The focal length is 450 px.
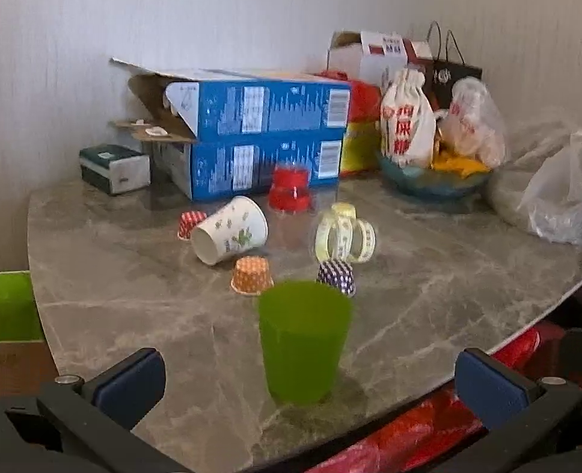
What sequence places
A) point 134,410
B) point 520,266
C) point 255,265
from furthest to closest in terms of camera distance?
point 520,266 → point 255,265 → point 134,410

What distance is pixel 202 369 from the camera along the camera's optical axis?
0.365 metres

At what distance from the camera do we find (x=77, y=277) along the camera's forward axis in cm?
48.6

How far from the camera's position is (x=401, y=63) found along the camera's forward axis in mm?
1024

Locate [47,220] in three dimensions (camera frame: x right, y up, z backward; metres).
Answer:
(-0.381, 0.027, -0.629)

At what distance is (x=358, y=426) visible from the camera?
321mm

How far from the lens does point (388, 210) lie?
0.749 meters

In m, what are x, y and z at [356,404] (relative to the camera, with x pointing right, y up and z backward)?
(0.052, -0.134, -0.340)

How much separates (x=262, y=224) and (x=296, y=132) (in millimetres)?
280

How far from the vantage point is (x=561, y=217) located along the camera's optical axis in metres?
0.649

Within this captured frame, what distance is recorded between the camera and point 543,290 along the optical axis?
518 mm

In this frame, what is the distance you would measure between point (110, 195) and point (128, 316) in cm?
37.6

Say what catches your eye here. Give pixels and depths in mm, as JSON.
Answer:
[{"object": "grey marble table", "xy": [429, 304], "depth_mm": 483}, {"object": "green plastic cup", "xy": [302, 339], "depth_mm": 307}, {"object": "bowl", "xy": [432, 178], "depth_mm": 745}]

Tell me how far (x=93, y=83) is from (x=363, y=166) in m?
0.573

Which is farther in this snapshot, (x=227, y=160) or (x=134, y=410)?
(x=227, y=160)

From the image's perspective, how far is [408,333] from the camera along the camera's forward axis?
43.0 cm

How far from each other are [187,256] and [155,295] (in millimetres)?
94

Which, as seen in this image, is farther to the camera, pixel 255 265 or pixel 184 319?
pixel 255 265
